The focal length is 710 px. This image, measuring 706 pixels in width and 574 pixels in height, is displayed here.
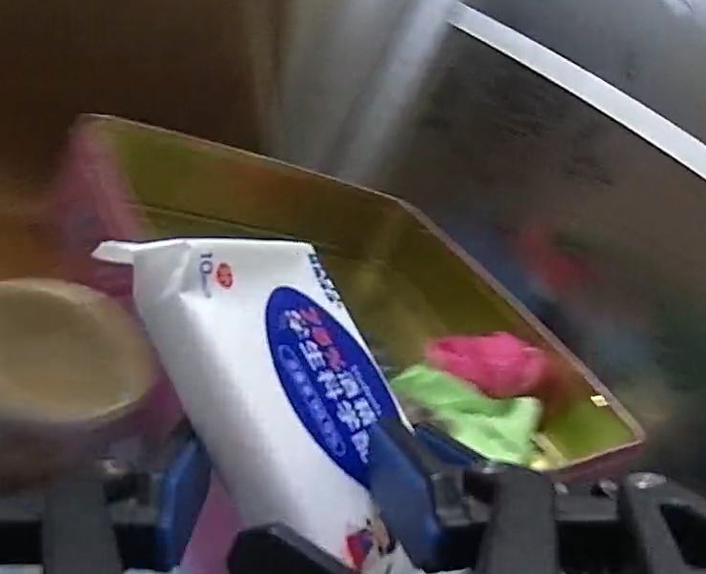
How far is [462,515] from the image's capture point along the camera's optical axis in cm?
10.4

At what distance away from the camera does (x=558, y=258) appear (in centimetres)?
57.9

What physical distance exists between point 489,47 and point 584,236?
7.44 inches

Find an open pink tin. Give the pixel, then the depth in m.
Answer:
(285, 177), 0.525 m

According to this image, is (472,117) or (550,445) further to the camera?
(472,117)

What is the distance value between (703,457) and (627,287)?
0.500ft

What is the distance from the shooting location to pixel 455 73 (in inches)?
24.62

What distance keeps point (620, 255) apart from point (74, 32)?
17.26 inches

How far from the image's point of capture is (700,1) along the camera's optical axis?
48.8cm

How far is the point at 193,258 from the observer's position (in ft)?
0.44

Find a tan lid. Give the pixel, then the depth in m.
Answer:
[40, 366], 0.241 m

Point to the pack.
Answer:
[285,366]

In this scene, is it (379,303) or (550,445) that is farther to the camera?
(379,303)

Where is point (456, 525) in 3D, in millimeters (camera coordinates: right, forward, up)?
(16, 102, -36)

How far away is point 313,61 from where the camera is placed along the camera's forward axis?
645 millimetres

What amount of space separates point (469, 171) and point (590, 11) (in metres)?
0.18

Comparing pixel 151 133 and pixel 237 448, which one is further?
pixel 151 133

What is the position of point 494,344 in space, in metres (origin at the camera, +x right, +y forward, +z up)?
(0.095, 0.470, -0.039)

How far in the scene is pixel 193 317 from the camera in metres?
0.13

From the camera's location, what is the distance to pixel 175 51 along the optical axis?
466mm
